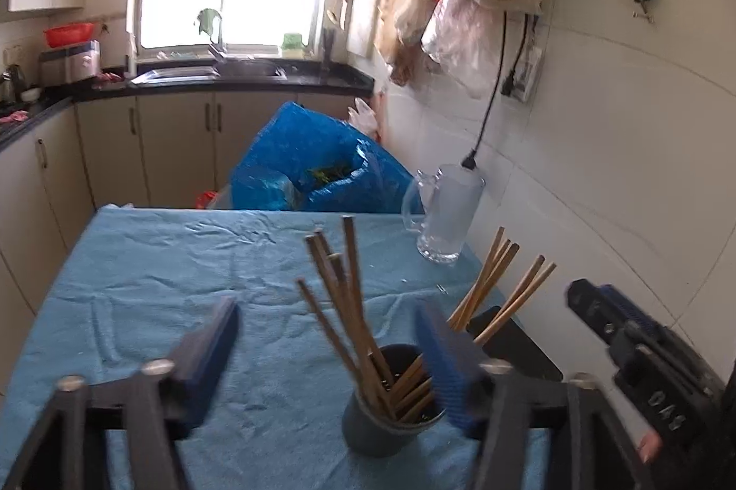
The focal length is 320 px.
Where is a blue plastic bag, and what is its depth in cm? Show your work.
Location: (302, 141)
Opposite edges: (246, 155), (396, 159)
Apparent size = √((396 − 246)² + (159 − 155)²) = 150 px
Real size ≈ 37.9 cm
Distance from the camera = focal length × real size / apparent size = 320 × 37.9 / 150 = 80.9 cm
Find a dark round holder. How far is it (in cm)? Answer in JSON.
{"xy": [370, 437], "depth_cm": 22.5}
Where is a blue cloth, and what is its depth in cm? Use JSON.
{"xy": [276, 477], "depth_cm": 22.3}
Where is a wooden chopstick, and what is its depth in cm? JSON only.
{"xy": [540, 280], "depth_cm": 18.8}
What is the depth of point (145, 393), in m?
0.065
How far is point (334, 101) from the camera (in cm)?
141.2
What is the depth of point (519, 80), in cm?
52.7
